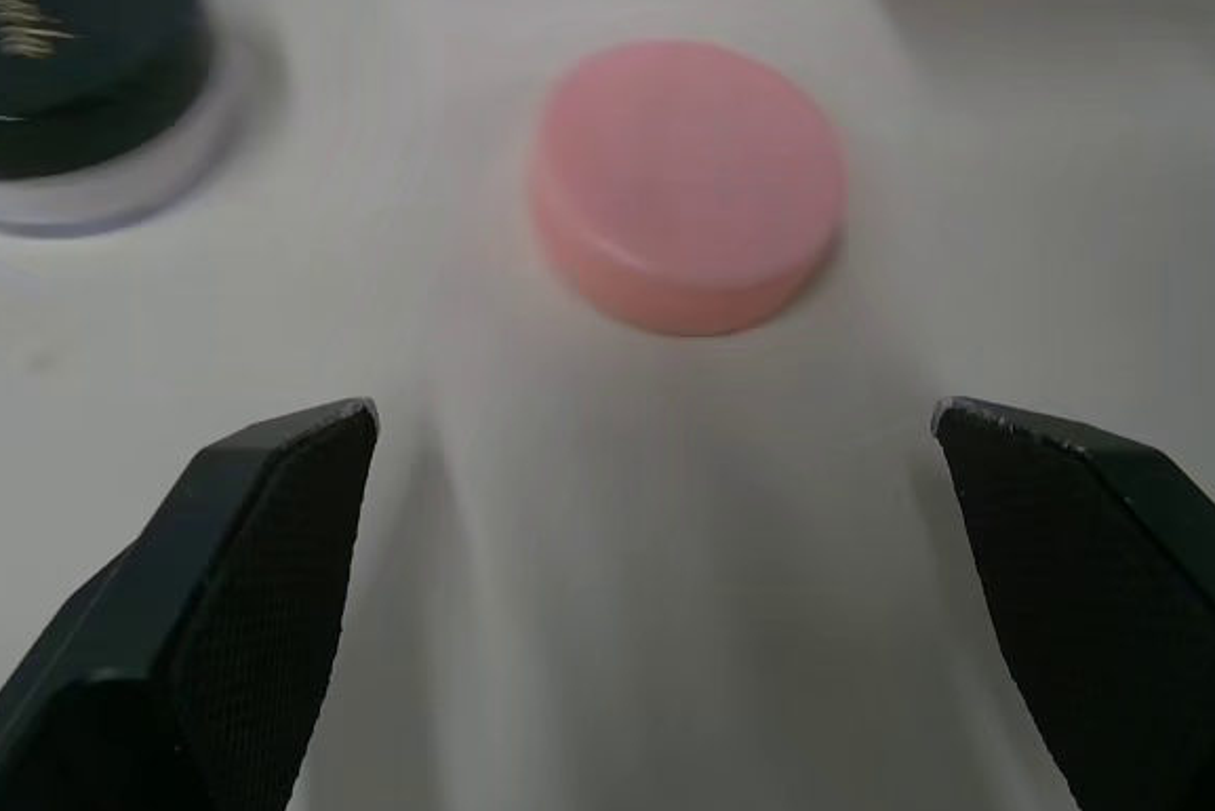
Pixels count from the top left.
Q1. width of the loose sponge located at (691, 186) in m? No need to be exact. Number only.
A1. 0.05

